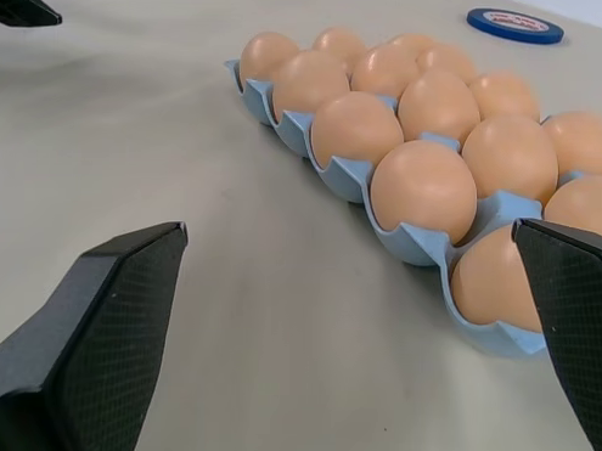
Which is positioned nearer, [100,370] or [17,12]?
[100,370]

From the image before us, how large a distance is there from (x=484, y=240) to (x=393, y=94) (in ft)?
0.42

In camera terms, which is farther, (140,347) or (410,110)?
(410,110)

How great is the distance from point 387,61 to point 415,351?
0.18 m

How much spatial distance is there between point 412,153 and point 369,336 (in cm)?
7.8

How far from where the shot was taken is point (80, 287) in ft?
0.23

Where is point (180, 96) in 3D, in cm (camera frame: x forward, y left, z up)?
(33.1, 8.2, 8.9)

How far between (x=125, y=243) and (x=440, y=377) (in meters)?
0.12

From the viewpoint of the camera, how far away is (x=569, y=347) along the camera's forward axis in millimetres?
80

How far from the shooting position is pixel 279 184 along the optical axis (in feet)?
0.84

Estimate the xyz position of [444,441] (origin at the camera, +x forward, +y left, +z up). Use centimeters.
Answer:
(14.1, -4.2, -6.4)

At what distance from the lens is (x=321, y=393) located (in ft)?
0.50

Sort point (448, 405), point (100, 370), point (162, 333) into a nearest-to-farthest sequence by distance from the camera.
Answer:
point (100, 370) → point (162, 333) → point (448, 405)

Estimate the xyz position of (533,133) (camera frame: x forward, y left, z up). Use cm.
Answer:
(21.7, -10.9, 4.3)

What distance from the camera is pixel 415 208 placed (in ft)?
0.62

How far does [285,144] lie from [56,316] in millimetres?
235

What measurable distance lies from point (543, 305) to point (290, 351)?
93 millimetres

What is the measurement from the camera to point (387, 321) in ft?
0.59

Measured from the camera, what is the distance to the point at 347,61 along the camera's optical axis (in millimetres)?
302

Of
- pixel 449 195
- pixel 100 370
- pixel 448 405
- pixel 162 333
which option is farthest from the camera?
pixel 449 195

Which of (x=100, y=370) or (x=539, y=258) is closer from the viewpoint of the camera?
(x=100, y=370)

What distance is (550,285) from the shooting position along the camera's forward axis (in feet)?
0.29

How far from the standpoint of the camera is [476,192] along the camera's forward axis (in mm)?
192
